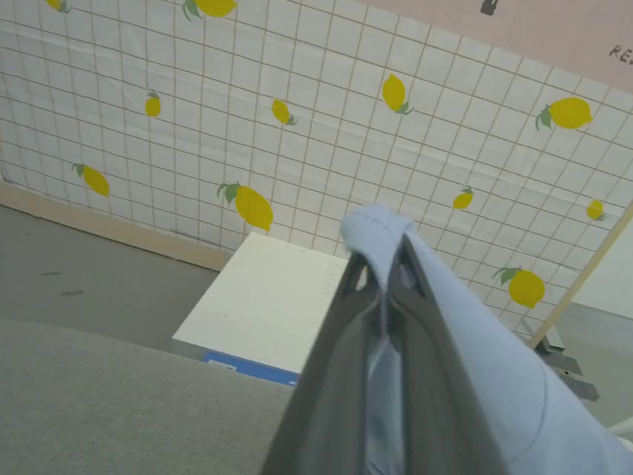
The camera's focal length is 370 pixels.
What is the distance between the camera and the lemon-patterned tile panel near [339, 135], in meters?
I'd estimate 0.621 meters.

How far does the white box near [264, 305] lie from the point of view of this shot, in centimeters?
Roughly 64.4 centimeters.

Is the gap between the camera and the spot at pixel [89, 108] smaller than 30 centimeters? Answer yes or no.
No

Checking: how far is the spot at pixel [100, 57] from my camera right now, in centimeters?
The depth is 64.5 centimeters.

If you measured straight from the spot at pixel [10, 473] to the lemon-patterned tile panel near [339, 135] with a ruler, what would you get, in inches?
21.6 inches

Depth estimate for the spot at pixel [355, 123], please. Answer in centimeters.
About 60.3 centimeters.

